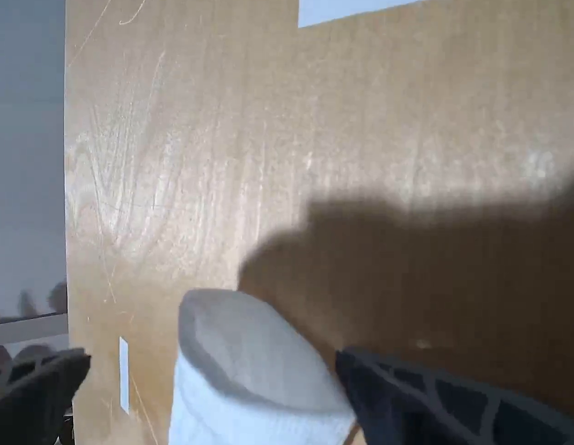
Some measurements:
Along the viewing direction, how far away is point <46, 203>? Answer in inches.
The depth is 58.2 in.
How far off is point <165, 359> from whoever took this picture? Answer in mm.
Point <165, 359> sits about 193 mm away.
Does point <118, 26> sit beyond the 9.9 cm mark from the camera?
Yes
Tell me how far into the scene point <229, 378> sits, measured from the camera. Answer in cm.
I'd say 12.2 cm.
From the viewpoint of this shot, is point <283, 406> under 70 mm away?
No
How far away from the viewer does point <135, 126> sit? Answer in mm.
Roughly 198 mm.
